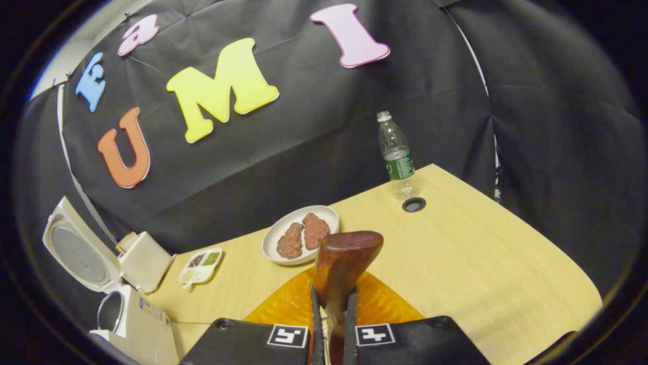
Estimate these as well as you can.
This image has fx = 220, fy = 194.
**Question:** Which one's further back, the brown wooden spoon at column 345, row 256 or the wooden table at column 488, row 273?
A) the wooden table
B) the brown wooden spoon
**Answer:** A

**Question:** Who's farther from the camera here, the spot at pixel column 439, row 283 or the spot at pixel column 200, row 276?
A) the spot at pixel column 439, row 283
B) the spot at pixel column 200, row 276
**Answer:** B

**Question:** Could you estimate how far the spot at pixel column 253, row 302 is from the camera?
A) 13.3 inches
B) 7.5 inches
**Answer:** A

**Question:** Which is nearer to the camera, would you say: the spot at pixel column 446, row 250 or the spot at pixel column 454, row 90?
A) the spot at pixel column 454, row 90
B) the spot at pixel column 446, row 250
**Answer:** B

